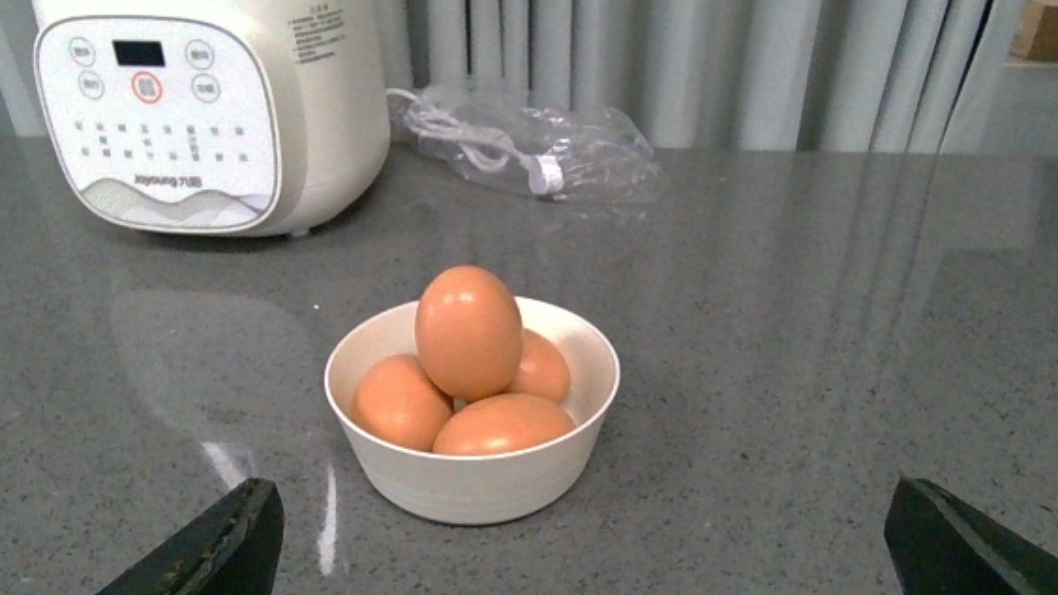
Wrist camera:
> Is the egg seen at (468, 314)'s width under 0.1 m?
Yes
